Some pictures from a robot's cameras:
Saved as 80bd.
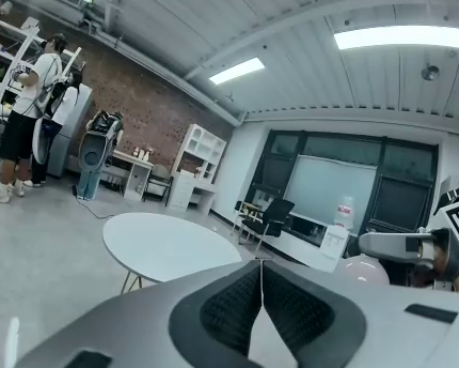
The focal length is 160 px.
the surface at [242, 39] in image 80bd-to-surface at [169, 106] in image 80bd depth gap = 1.76m
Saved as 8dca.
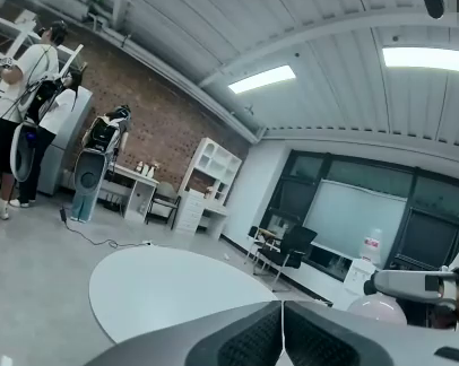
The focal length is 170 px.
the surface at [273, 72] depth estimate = 2.01m
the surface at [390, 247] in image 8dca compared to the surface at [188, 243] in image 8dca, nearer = the surface at [390, 247] in image 8dca
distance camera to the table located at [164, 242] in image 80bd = 0.56m
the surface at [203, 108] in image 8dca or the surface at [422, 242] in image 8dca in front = the surface at [422, 242] in image 8dca
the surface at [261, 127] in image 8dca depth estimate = 4.32m
